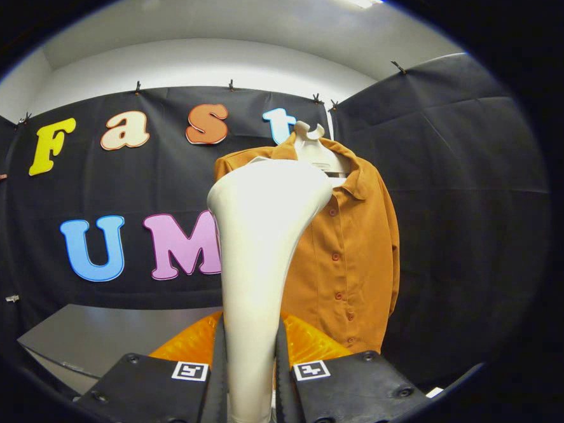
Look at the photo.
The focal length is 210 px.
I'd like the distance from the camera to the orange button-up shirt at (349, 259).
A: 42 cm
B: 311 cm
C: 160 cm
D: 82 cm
A
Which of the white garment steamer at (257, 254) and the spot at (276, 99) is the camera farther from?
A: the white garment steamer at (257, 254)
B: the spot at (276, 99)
B
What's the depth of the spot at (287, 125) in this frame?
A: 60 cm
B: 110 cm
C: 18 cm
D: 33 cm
B
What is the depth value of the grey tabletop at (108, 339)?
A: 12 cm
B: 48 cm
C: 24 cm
C
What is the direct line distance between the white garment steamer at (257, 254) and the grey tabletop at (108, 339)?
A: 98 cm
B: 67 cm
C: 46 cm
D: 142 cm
C
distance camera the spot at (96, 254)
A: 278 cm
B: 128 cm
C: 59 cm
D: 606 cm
C
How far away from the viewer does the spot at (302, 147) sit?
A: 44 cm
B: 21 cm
A
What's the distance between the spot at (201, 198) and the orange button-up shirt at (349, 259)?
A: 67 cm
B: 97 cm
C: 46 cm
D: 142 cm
A
